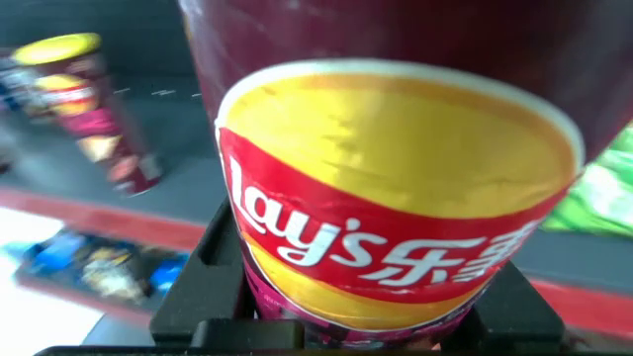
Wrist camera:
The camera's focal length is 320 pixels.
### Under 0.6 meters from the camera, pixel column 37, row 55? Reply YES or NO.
YES

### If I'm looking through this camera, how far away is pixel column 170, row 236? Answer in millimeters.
429 millimeters

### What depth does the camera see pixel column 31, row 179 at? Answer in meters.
0.524 meters

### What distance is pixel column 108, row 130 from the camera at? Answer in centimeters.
39.8 centimeters

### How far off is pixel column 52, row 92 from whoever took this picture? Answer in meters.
0.351 meters

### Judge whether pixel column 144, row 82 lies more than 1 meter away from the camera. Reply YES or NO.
NO

